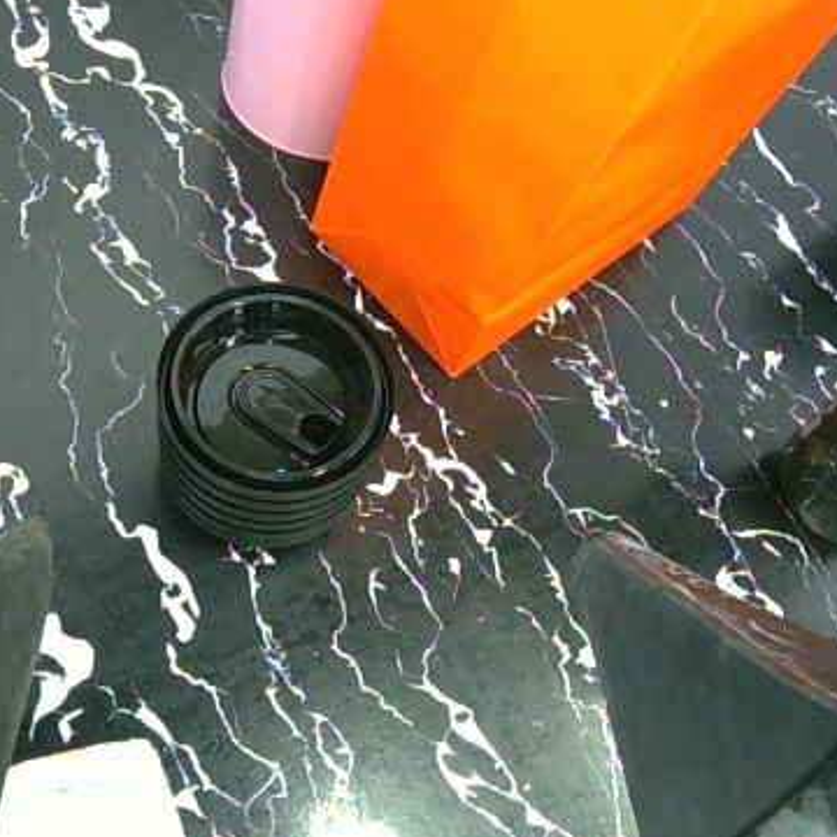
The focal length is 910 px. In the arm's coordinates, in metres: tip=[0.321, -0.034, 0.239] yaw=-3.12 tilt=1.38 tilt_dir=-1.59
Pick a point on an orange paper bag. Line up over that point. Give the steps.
Orange paper bag: pixel (594, 29)
Spot straight below the gripper: (206, 769)
Error right in the image ≈ 0.091 m
Error up in the image ≈ 0.198 m
Image right, in the arm's axes = (cos(yaw), sin(yaw)) = (cos(-3.12), sin(-3.12)) = (-1.000, -0.022)
Image up, in the arm's axes = (-sin(yaw), cos(yaw)) = (0.022, -1.000)
Move = error right * image right + error up * image up = 0.091 * (-1.000, -0.022) + 0.198 * (0.022, -1.000) = (-0.087, -0.200) m
New position = tip + move = (0.321, -0.034) + (-0.087, -0.200) = (0.234, -0.234) m
Distance to move = sqrt((-0.087)^2 + (-0.200)^2) = 0.218 m
Lined up before moving (within 0.02 m)? 0.218 >= 0.02, so no
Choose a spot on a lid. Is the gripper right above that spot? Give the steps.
Lid: pixel (273, 377)
Spot straight below the gripper: (206, 769)
Error right in the image ≈ 0.010 m
Error up in the image ≈ 0.137 m
Image right, in the arm's axes = (cos(yaw), sin(yaw)) = (cos(-3.12), sin(-3.12)) = (-1.000, -0.022)
Image up, in the arm's axes = (-sin(yaw), cos(yaw)) = (0.022, -1.000)
Move = error right * image right + error up * image up = 0.010 * (-1.000, -0.022) + 0.137 * (0.022, -1.000) = (-0.007, -0.137) m
New position = tip + move = (0.321, -0.034) + (-0.007, -0.137) = (0.314, -0.171) m
Distance to move = sqrt((-0.007)^2 + (-0.137)^2) = 0.137 m
Lined up (within 0.02 m)? 0.137 >= 0.02, so no
